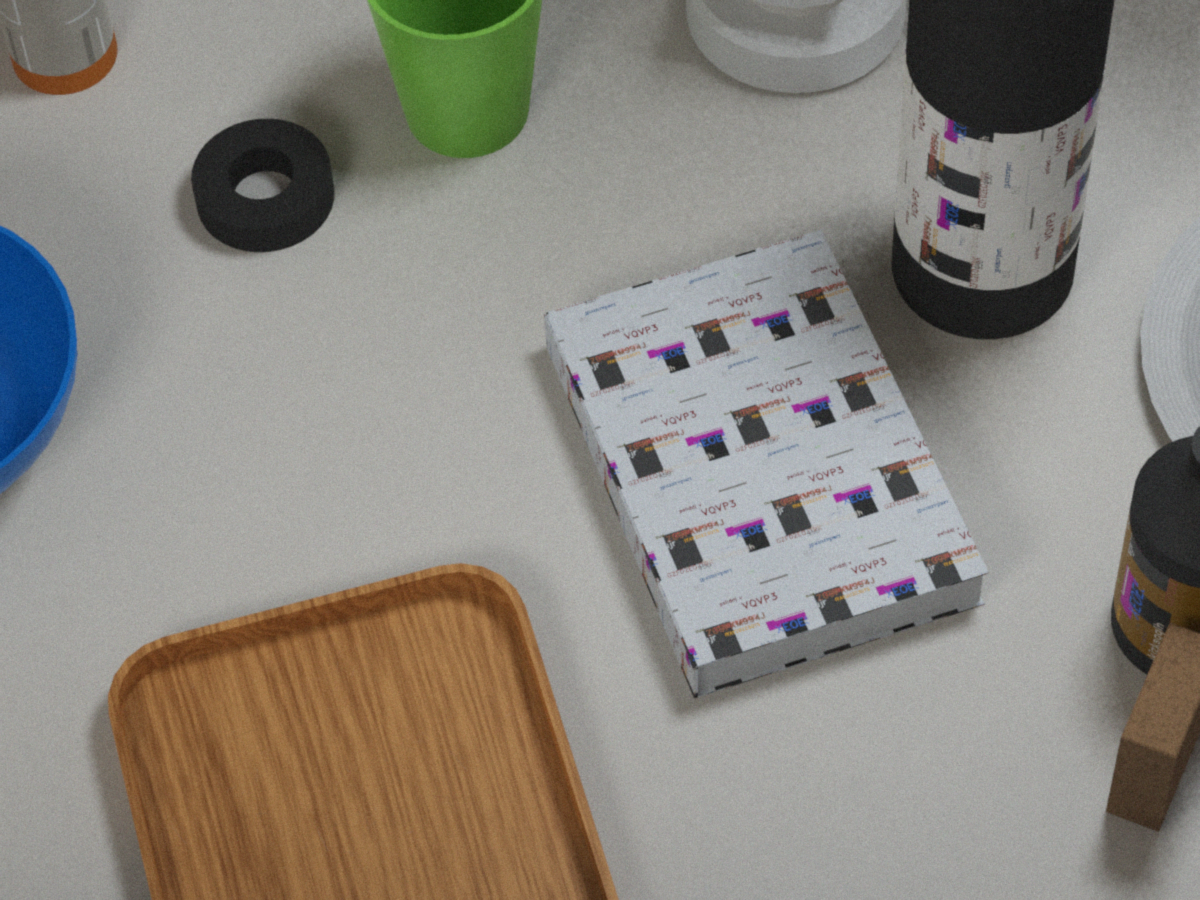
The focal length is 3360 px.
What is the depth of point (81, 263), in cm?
163.4
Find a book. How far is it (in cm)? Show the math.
Pixel: (762, 463)
Opposite edges: (619, 519), (903, 400)
Size in the image = √((903 - 619)² + (519 - 400)²) = 308 px
True size ≈ 14.3 cm
Distance = focal length × true size / size in the image = 3360 × 14.3 / 308 = 156.0 cm
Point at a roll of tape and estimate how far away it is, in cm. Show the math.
Pixel: (269, 214)
Opposite edges: (194, 196), (331, 174)
Size in the image = √((331 - 194)² + (196 - 174)²) = 139 px
True size ≈ 6.7 cm
Distance = focal length × true size / size in the image = 3360 × 6.7 / 139 = 162.0 cm
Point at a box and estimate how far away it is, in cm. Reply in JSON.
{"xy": [1159, 733], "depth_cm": 139.7}
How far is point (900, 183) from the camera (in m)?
1.55
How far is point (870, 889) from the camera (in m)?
1.44
